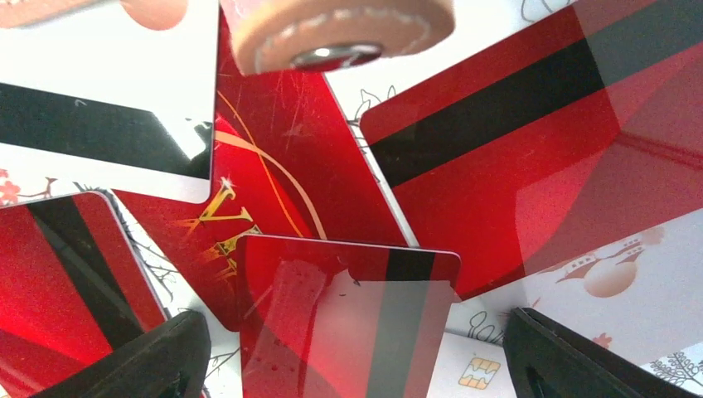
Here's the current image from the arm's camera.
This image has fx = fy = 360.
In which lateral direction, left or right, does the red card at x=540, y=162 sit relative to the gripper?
Right.

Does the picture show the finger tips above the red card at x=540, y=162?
No.

